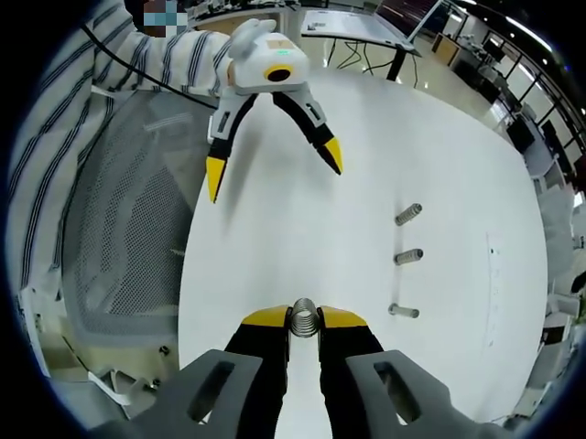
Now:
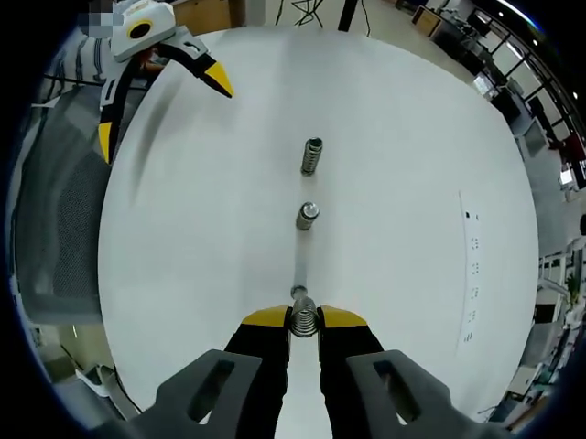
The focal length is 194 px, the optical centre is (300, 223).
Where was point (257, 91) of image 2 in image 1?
[347, 147]
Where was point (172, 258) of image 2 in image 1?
[288, 290]
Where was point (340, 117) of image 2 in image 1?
[409, 178]
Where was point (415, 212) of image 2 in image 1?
[457, 252]
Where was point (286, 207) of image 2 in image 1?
[382, 250]
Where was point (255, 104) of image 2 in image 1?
[347, 160]
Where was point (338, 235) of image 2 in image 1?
[414, 270]
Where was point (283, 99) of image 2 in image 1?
[368, 158]
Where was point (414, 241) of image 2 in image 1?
[456, 273]
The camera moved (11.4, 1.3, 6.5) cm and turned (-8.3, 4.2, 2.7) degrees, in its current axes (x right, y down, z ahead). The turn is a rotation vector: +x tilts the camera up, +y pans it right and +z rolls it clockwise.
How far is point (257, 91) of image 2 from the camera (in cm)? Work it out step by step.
Same point in image 1: (347, 147)
Lens distortion: too large to triangulate
Depth ≈ 23.2 cm
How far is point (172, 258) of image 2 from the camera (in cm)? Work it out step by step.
Same point in image 1: (288, 290)
Lens distortion: too large to triangulate
Depth ≈ 18.2 cm
